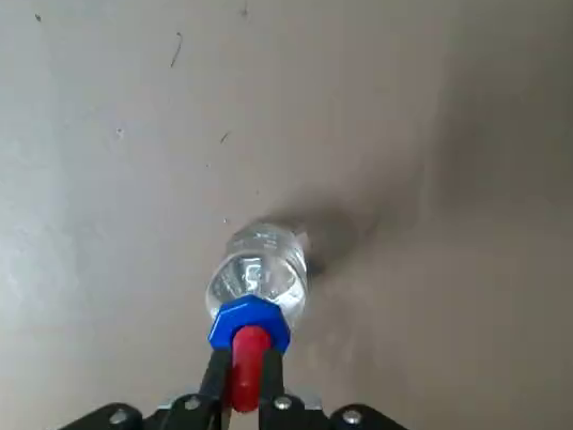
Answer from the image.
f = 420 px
farther item, the point at <370, 423> vs the point at <497, 103>:
The point at <497, 103>.
range to the point at <369, 80>:
10.1 inches.
the point at <275, 91> distance from lens:
10.1 inches.
